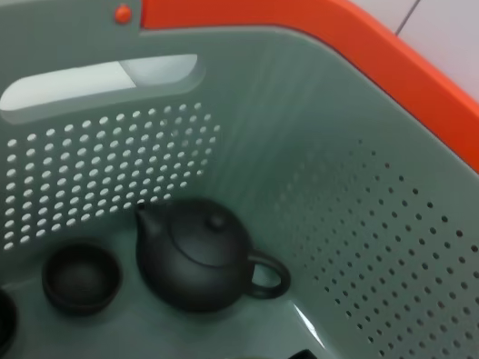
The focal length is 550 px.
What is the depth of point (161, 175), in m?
0.357
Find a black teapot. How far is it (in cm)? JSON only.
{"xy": [197, 255], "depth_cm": 33.6}
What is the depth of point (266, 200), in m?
0.384
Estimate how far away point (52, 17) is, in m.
0.228
